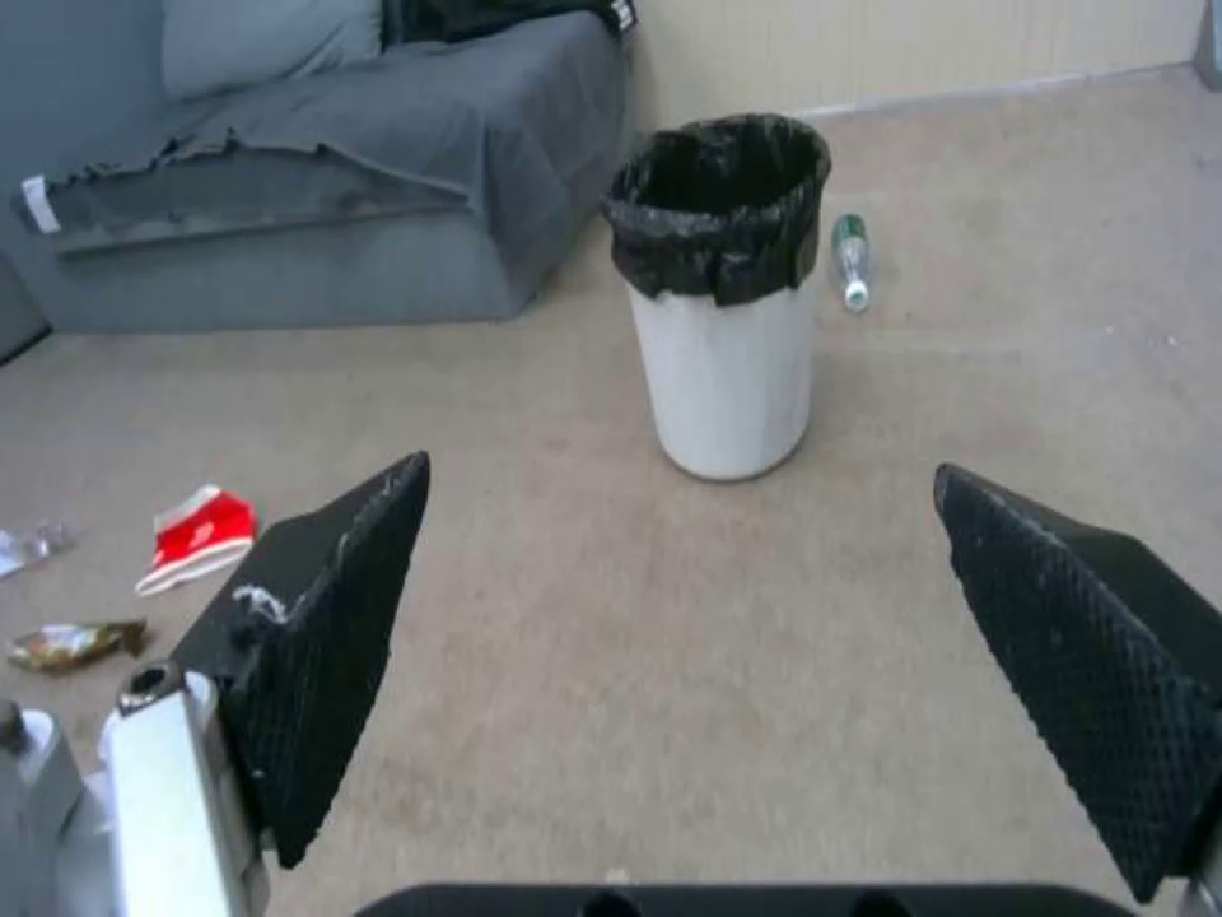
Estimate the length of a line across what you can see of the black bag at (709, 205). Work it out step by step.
Actual size ≈ 23.3 cm
Endpoints: (609, 194), (818, 218)
Size in pixels = sqrt((818 - 609)^2 + (218 - 194)^2) = 210 px
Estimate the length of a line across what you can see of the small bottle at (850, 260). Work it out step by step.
Actual size ≈ 14.2 cm
Endpoints: (850, 214), (852, 311)
Size in pixels = sqrt((852 - 850)^2 + (311 - 214)^2) = 97 px
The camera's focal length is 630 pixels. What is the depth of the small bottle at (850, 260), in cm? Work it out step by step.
Depth = focal length * actual size / size in pixels = 630 * 14.2 / 97 = 92.2 cm
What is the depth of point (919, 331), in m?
0.867
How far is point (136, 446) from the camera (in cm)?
114.5
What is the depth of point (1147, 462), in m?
0.645
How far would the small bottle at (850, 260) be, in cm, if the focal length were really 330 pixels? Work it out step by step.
Depth = focal length * actual size / size in pixels = 330 * 14.2 / 97 = 48.3 cm
